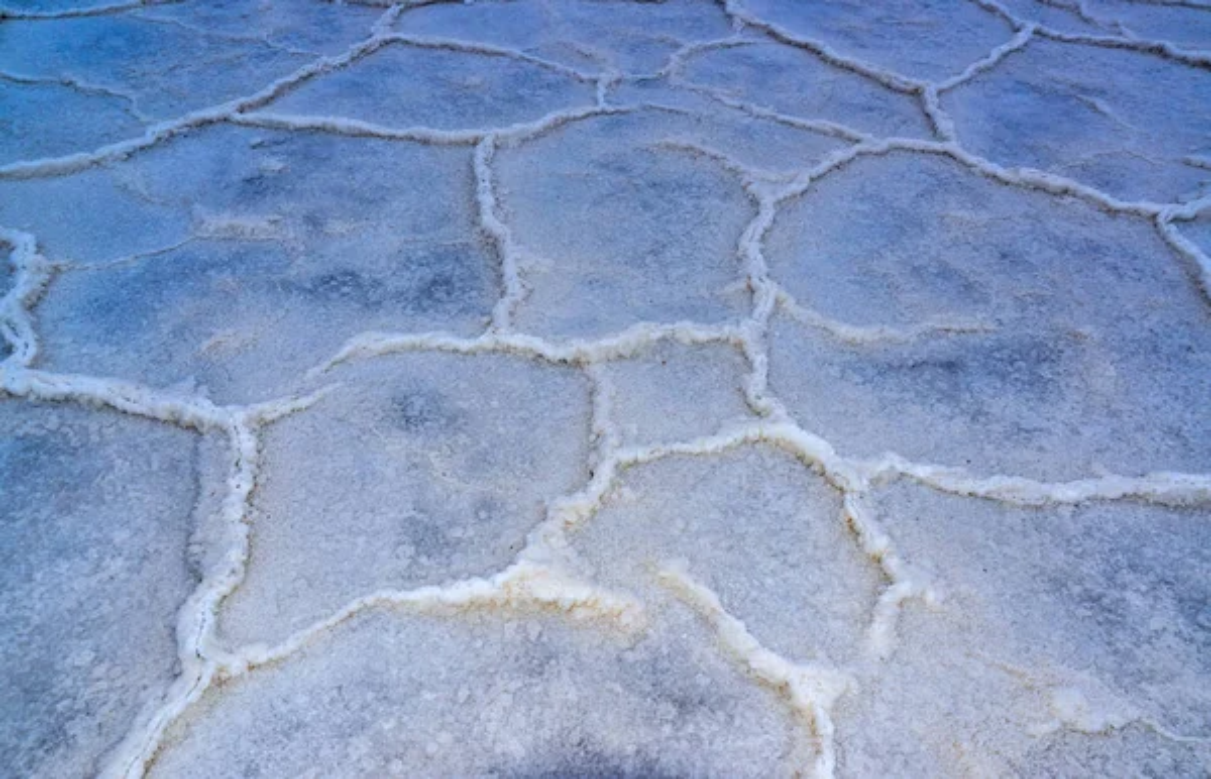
### Where along the depth axis is the polygonal salt cell near (271, 259), counting from the camera?
Options: 1.7 m | 4.0 m | 2.6 m
4.0 m

